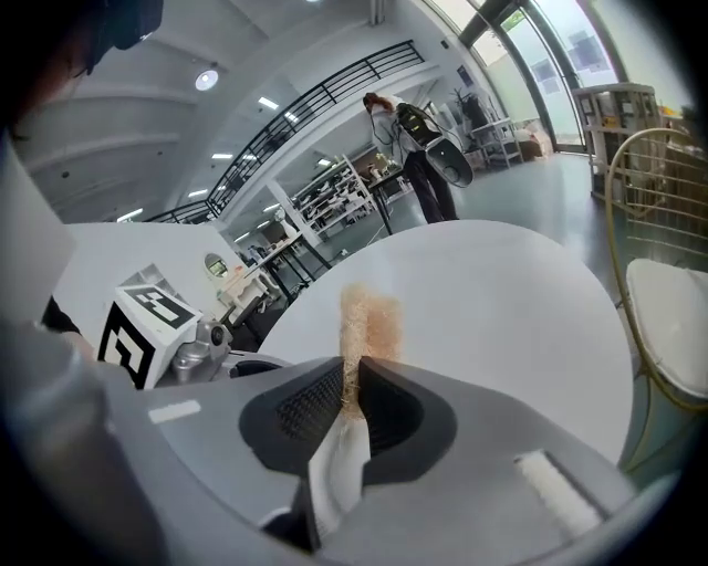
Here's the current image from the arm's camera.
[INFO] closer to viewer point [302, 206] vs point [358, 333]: point [358, 333]
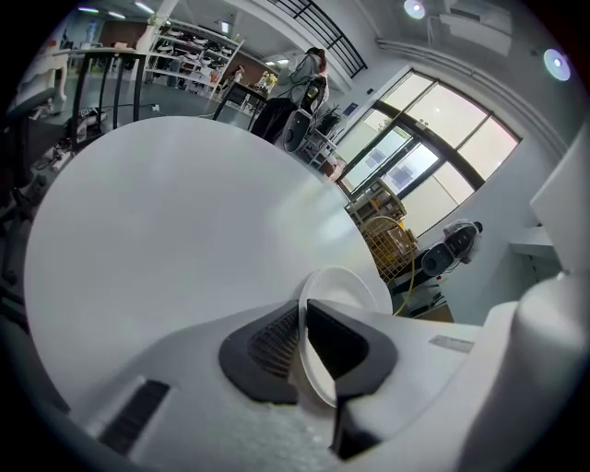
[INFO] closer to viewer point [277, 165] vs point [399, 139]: point [277, 165]
